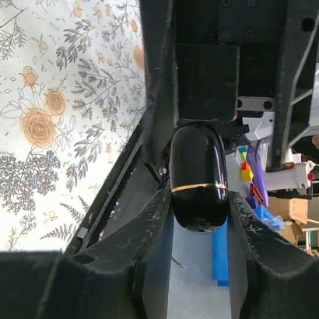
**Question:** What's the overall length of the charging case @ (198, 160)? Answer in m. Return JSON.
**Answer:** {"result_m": 0.041}

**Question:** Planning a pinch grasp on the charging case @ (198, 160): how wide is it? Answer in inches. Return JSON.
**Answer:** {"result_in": 0.8}

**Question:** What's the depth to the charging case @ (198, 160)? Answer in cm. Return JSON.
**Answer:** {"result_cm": 12.4}

